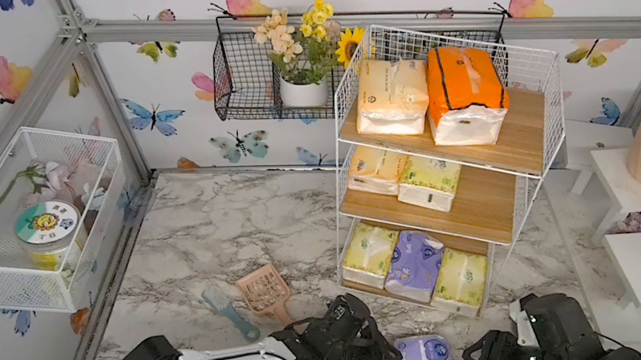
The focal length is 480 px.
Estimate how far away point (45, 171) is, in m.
0.77
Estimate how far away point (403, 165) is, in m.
0.83
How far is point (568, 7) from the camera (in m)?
0.94
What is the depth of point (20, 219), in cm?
66.1
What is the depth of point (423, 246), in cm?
102.0
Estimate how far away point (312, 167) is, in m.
1.27
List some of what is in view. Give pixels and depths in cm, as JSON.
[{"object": "yellow green tissue pack", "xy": [423, 182], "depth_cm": 79.8}, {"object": "orange tissue pack", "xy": [466, 100], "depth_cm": 65.3}, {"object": "round green lidded jar", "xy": [45, 230], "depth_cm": 65.9}, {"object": "yellow tissue pack", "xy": [462, 277], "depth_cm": 96.6}, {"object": "purple tissue pack bottom", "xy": [415, 269], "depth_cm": 98.3}, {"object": "artificial pink rose stem", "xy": [49, 177], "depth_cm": 76.6}]
